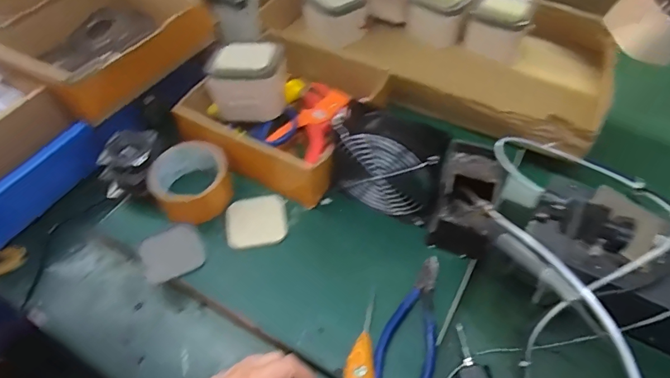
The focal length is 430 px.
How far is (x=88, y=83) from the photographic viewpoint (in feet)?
1.590

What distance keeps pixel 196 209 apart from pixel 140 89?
0.190 meters

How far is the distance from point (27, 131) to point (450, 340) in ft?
1.723

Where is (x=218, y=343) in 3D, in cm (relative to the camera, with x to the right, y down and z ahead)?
(-12.2, 16.1, 45.1)

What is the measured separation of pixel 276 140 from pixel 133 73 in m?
0.193

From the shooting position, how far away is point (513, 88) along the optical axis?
701mm

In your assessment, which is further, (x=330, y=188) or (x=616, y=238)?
(x=330, y=188)

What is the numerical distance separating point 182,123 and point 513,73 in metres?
0.510

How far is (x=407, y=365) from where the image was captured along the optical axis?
41.8 cm

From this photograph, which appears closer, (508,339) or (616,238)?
(616,238)

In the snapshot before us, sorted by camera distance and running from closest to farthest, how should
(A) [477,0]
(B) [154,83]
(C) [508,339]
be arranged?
(C) [508,339]
(B) [154,83]
(A) [477,0]

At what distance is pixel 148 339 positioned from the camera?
445mm

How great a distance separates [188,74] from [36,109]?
200 millimetres

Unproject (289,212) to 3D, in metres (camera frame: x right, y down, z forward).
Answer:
(-0.054, 0.028, 0.515)

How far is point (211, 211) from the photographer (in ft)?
1.652

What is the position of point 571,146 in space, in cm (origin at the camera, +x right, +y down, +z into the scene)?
(29.1, -5.3, 53.4)

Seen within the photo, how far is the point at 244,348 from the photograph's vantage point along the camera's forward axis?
0.450 metres

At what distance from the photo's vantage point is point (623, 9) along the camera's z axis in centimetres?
53.5

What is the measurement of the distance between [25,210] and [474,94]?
2.203 feet

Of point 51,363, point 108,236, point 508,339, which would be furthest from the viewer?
point 51,363

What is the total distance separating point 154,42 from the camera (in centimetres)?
53.2

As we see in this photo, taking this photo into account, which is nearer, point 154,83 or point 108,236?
point 108,236

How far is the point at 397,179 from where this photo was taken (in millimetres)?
470
